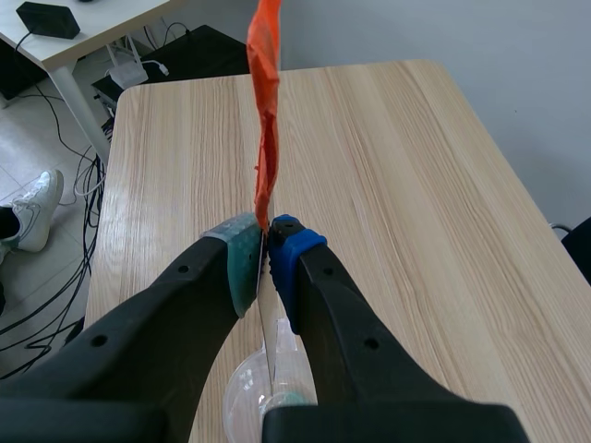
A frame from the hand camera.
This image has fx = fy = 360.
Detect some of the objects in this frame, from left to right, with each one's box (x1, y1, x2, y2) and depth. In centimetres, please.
- white desk: [0, 0, 183, 162]; 78.3 cm
- white sneaker: [3, 170, 64, 252]; 130.6 cm
- black power adapter: [17, 2, 80, 40]; 71.6 cm
- clear plastic cup: [223, 318, 317, 443]; 33.1 cm

